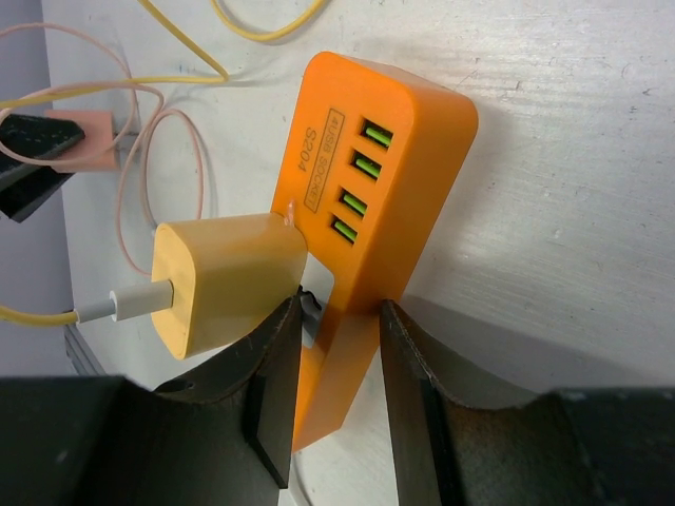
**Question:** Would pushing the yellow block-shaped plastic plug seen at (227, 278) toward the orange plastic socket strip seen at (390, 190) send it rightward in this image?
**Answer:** yes

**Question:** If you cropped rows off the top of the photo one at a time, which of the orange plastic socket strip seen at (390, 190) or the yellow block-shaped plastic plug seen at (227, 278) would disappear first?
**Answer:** the orange plastic socket strip

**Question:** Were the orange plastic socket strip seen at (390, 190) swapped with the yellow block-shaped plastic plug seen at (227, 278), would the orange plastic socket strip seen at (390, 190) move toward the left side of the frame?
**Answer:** yes

